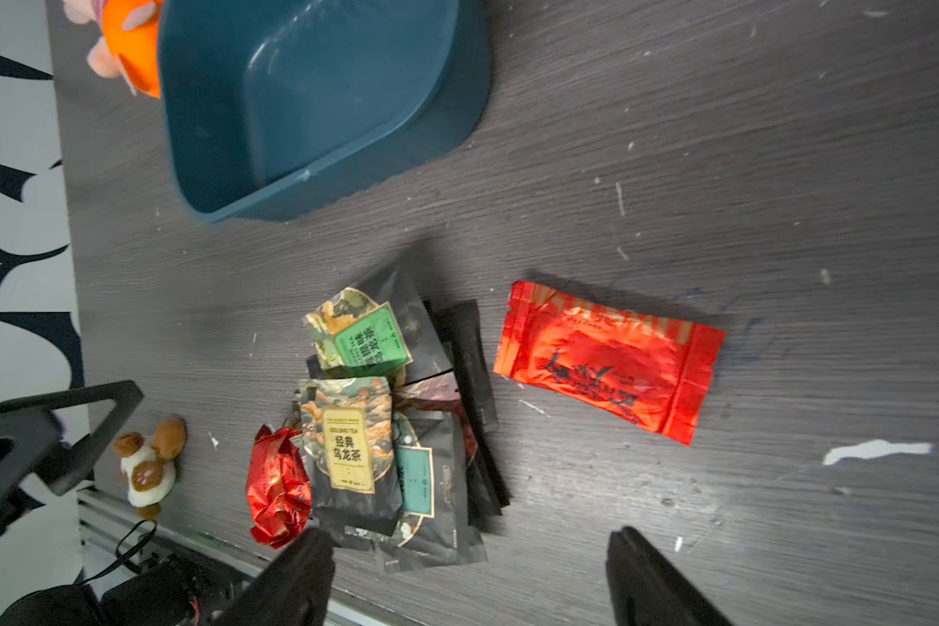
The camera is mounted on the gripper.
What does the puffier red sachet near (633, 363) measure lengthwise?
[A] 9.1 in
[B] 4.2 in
B
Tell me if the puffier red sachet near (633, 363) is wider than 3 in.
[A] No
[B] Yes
A
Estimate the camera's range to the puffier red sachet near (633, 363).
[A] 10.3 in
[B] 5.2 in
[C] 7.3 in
C
